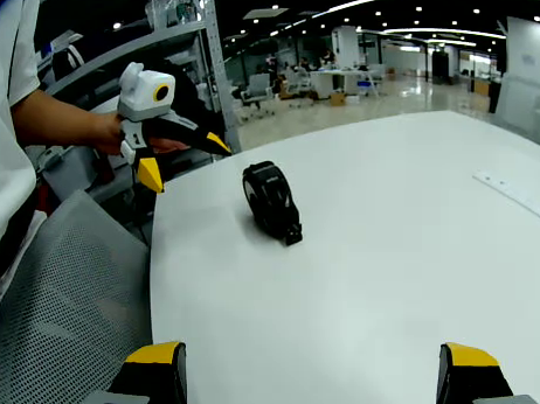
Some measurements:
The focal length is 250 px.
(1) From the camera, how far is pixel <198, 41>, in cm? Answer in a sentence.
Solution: Pixel <198, 41> is at a depth of 119.4 cm.
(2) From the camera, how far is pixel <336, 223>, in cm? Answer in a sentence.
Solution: Pixel <336, 223> is at a depth of 31.7 cm.
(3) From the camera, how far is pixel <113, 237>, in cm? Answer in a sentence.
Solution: Pixel <113, 237> is at a depth of 32.6 cm.
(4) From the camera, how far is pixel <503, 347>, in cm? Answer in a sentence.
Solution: Pixel <503, 347> is at a depth of 11.7 cm.
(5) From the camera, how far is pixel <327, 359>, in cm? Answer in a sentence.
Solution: Pixel <327, 359> is at a depth of 17.1 cm.
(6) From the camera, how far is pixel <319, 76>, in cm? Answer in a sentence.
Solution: Pixel <319, 76> is at a depth of 425.3 cm.
